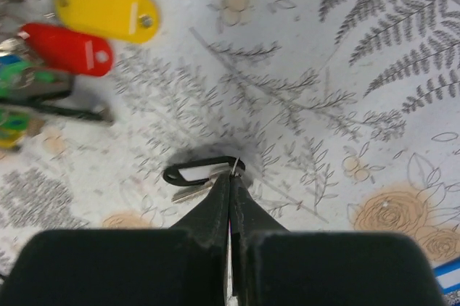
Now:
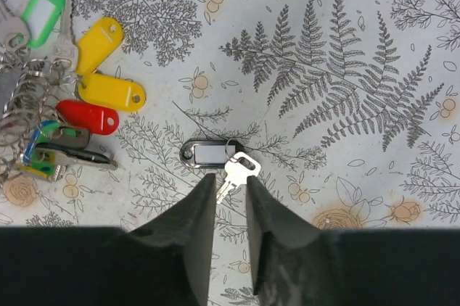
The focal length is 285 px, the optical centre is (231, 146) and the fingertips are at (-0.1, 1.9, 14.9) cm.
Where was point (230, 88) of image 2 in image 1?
[282, 12]
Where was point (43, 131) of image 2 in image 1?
[2, 77]
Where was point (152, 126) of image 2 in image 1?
[160, 65]
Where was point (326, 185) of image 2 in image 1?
[395, 163]
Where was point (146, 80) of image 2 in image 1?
out of view
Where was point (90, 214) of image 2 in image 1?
[82, 174]
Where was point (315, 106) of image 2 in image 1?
[408, 51]
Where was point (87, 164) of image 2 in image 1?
[73, 120]
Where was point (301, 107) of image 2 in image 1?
[386, 51]
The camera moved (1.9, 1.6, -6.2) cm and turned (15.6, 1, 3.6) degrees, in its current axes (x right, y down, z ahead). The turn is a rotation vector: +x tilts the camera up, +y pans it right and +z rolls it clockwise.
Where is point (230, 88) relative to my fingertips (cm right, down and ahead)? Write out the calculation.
Match in image 1: (282, 12)
Lens distortion: small
Without the rotation = (282, 12) rotated by (-15.6, -1, -3.6) degrees = (267, 96)
Disparity in x = 267 - 230 = 37 px
Pixels from centre = 267 - 231 = 36 px
Depth = (focal length * move right - pixels from centre * move ahead) / disparity = (285 * 1.9 - 36 * (-6.2)) / 37 = (541.5 - (-223.2)) / 37 = 764.7 / 37 = 20.7 cm
Right of the camera = (x - centre x) * depth / focal length = (230 - 231) * 20.7 / 285 = -0.1 cm
Down from the camera = (y - centre y) * depth / focal length = (88 - 146) * 20.7 / 285 = -4.2 cm
From the fingertips = (right, down, depth) - fingertips = (-0.1, -4.2, 20.7) - (-0.1, 1.9, 14.9) = (0.0, -6.1, 5.8) cm
Between the fingers? no
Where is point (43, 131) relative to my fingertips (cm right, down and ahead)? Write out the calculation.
Match in image 1: (2, 77)
Lens distortion: small
Without the rotation = (2, 77) rotated by (-15.6, -1, -3.6) degrees = (-3, 170)
Disparity in x = -3 - 43 = -46 px
Pixels from centre = -3 - 231 = -234 px
Depth = (focal length * move right - pixels from centre * move ahead) / disparity = (285 * 1.9 - (-234) * (-6.2)) / (-46) = (541.5 - 1450.8) / (-46) = -909.3 / (-46) = 19.8 cm
Right of the camera ~ -13.3 cm
Down from the camera ~ -1.0 cm
From the fingertips = (right, down, depth) - fingertips = (-13.3, -1.0, 19.8) - (-0.1, 1.9, 14.9) = (-13.2, -2.9, 4.9) cm
Between the fingers? no
